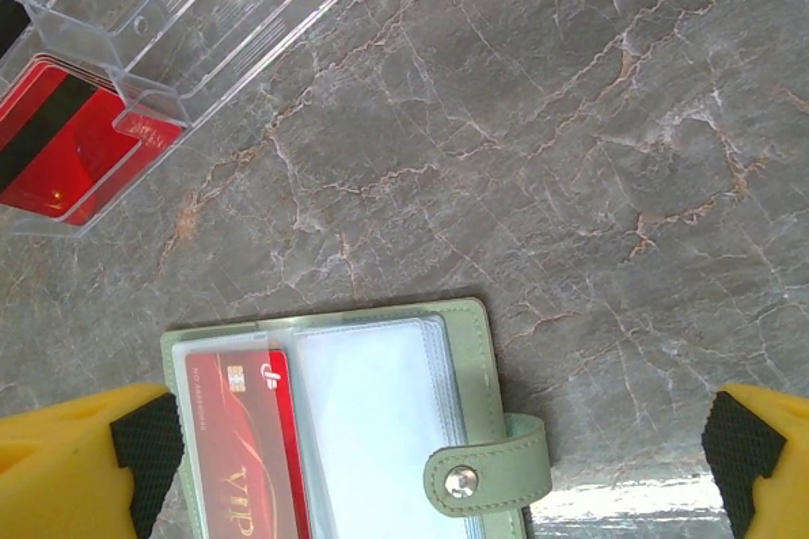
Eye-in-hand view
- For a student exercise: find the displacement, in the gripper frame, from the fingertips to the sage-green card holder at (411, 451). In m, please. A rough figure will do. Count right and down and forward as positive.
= (-0.01, 0.09, 0.07)
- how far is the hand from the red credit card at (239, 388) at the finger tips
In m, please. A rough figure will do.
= 0.16
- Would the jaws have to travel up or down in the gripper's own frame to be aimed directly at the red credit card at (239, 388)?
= down
